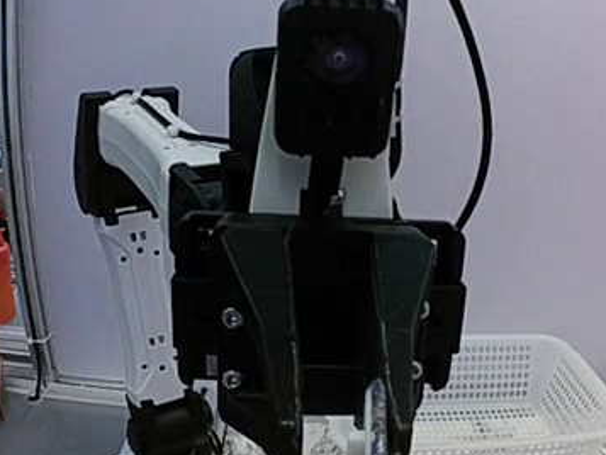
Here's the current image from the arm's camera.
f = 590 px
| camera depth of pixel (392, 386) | 129 mm |
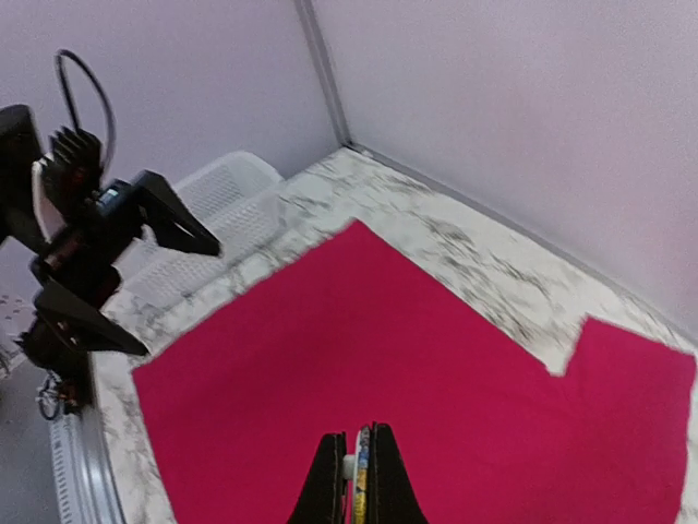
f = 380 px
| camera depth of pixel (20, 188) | 218 mm |
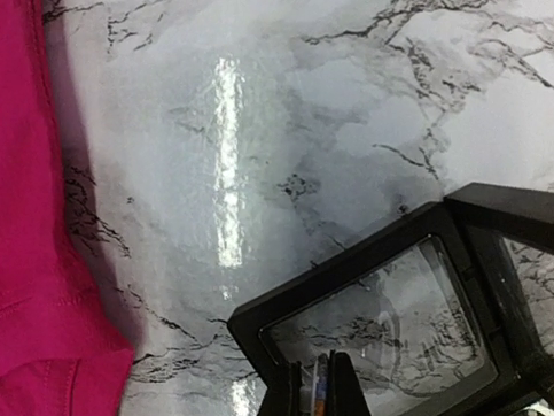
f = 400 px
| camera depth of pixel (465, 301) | 111 mm |
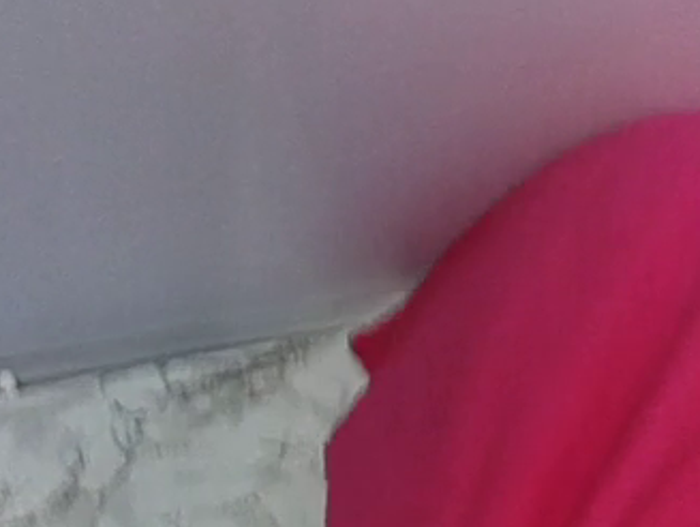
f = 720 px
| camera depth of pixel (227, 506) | 431 mm |
